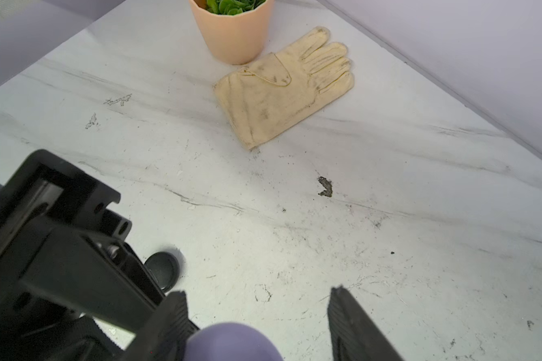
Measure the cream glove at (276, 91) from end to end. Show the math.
Actual size ≈ 23.7 cm
Opposite edges: (228, 118), (345, 55)
Size in pixels = √((345 - 228)² + (118 - 55)²) = 133 px
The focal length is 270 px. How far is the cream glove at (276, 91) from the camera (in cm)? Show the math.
Depth = focal length × actual size / size in pixels = 270 × 23.7 / 133 = 48.1 cm
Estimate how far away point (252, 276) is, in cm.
37.4
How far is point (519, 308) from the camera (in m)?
0.360
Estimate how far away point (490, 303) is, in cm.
36.2
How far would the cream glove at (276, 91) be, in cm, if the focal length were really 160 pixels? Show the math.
Depth = focal length × actual size / size in pixels = 160 × 23.7 / 133 = 28.5 cm
